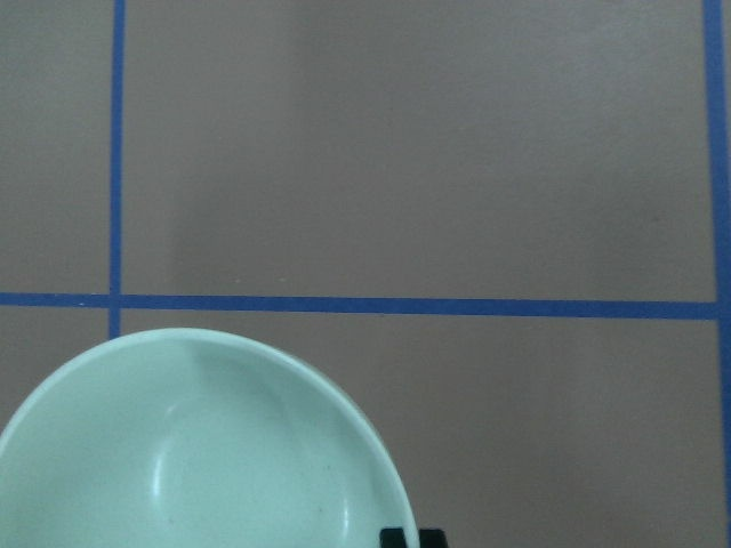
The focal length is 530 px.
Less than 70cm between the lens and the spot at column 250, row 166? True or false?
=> true
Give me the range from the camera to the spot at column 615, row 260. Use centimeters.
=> 30.5cm
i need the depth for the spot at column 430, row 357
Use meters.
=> 0.327m
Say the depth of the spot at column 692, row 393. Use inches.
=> 11.5in
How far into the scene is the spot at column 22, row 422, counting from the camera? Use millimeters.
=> 169mm
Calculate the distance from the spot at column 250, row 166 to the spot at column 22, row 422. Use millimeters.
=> 231mm
